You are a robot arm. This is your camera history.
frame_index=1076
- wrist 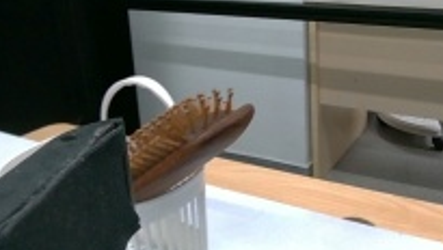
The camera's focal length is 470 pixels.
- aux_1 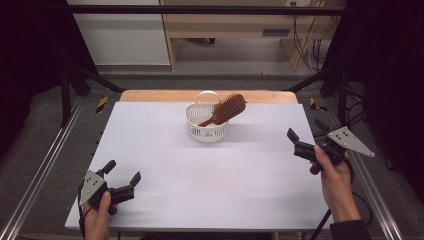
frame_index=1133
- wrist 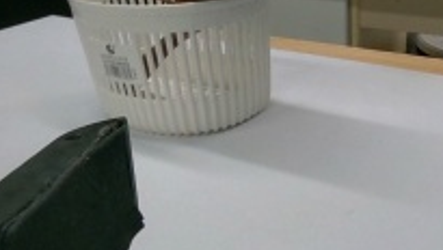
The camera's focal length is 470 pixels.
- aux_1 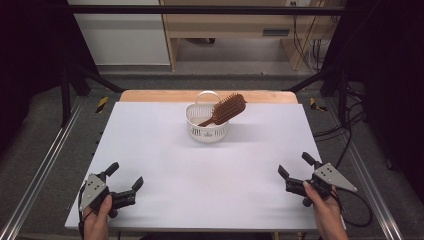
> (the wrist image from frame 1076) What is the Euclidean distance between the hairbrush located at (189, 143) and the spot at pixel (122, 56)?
I get 1.47 metres.
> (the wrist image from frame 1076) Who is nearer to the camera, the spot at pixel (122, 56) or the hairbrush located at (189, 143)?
I'd say the hairbrush located at (189, 143).
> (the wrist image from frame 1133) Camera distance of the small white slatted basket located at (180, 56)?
0.33 metres from the camera.
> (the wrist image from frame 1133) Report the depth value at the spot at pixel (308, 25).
Close to 1.62 metres.
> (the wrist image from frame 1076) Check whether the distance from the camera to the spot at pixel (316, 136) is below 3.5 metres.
yes
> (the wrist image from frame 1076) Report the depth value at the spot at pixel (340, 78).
Roughly 1.51 metres from the viewpoint.
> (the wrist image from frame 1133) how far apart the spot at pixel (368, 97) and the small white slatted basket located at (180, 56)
About 0.16 metres apart.
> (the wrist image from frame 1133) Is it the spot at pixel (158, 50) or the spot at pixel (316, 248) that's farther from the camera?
The spot at pixel (158, 50), I'd say.
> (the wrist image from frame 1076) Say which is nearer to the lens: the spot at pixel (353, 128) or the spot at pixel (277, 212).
The spot at pixel (277, 212) is closer to the camera.
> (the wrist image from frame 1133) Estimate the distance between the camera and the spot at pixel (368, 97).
0.38 metres, roughly.
